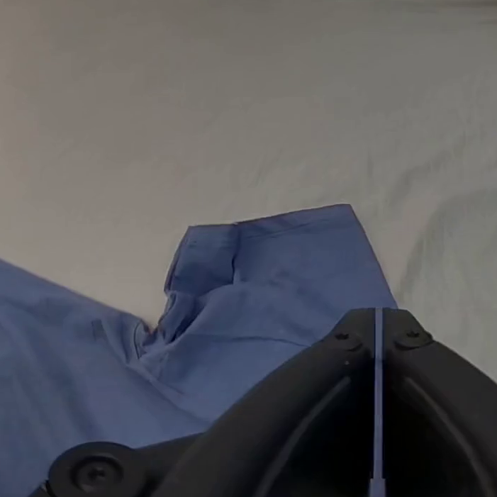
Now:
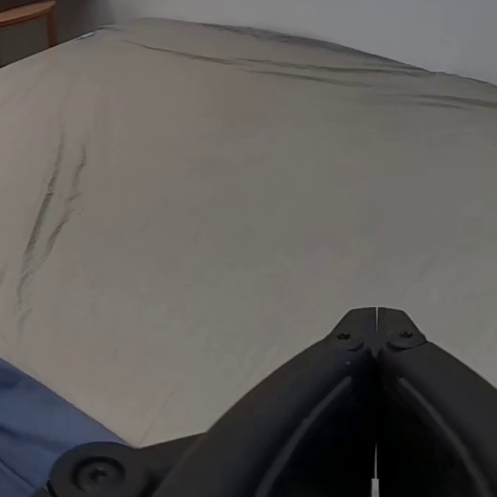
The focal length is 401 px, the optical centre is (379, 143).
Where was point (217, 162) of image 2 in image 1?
[44, 83]
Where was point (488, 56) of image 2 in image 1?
out of view
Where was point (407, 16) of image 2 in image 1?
out of view
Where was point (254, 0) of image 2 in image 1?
out of view
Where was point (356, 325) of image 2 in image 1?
on the gripper
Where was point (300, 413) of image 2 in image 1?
on the gripper
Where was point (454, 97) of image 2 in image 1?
out of view
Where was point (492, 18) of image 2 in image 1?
out of view
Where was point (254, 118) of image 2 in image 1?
[95, 26]
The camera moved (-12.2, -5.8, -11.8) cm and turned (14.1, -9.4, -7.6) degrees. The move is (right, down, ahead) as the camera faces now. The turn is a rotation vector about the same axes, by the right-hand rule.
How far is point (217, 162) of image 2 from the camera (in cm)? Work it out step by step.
Match in image 1: (44, 83)
Lens distortion: too large to triangulate
Depth by eye ≈ 65.6 cm
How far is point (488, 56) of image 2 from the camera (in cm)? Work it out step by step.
Match in image 1: out of view, so can't triangulate
Depth by eye ≈ 130.5 cm
